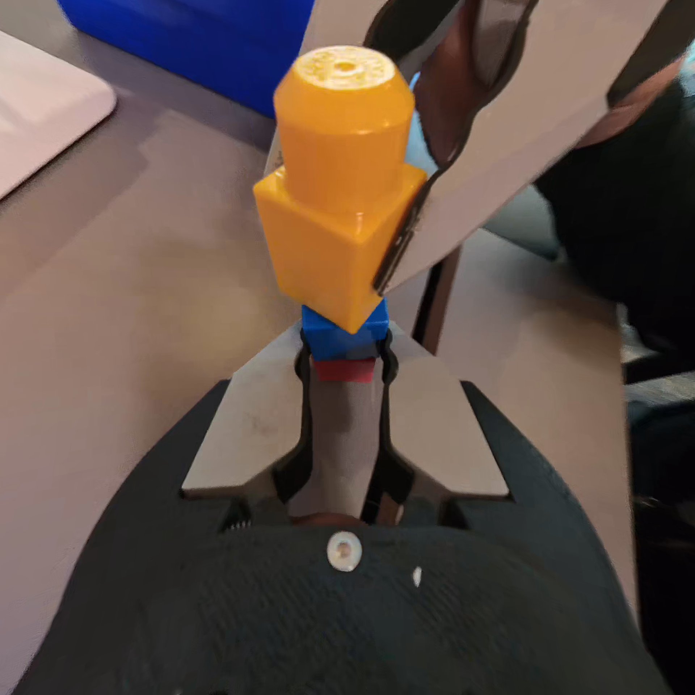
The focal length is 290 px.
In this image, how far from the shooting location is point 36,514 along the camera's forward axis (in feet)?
0.43

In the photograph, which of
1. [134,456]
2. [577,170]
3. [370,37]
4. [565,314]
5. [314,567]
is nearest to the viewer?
[314,567]

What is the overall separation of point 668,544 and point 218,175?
509mm

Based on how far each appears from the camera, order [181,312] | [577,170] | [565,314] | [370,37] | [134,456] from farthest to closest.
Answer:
[565,314] → [577,170] → [181,312] → [134,456] → [370,37]

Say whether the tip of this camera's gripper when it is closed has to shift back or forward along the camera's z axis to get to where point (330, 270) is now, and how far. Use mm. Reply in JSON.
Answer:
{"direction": "back", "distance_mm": 78}

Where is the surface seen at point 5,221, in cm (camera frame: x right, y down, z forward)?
(-20.3, -7.5, 17.3)

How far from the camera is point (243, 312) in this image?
0.19 m

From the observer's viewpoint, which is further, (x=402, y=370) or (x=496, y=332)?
(x=496, y=332)

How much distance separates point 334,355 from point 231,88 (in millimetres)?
259

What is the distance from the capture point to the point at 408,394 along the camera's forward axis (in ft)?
0.29

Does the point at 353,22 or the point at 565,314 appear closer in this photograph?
the point at 353,22

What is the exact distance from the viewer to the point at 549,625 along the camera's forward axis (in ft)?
0.14

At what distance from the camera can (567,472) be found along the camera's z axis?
7.72 inches

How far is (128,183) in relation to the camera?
0.20m

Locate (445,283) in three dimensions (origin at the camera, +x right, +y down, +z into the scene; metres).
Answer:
(0.078, -0.051, 0.232)

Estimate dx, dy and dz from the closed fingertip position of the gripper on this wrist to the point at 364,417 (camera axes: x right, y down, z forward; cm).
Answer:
(1.1, 5.8, 2.7)

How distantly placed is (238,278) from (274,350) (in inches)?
4.28

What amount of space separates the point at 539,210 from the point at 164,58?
35.9 cm

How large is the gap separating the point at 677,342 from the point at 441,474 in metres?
0.37

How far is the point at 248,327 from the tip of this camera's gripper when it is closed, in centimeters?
6.9

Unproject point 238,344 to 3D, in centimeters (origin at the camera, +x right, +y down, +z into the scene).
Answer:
(-6.7, -0.2, 17.8)

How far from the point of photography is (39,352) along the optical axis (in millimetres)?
153

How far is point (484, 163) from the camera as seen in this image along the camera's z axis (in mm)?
68

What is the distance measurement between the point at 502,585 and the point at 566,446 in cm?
20.6

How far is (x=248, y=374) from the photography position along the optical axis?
0.313 ft

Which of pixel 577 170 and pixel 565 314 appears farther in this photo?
pixel 565 314

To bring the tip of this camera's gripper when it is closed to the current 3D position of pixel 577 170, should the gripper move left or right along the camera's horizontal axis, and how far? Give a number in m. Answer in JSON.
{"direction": "right", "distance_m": 0.165}
